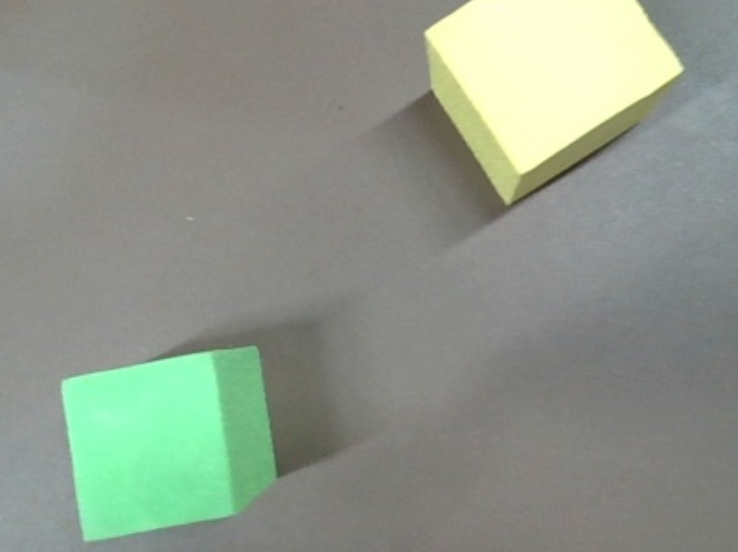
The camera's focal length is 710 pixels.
Measured from the camera, the spot at (444, 276) is 30.1 centimetres away.
Of the two, the spot at (510, 107) and the spot at (448, 241), the farther is the spot at (448, 241).
The image puts the spot at (10, 236) at a depth of 33.1 centimetres.
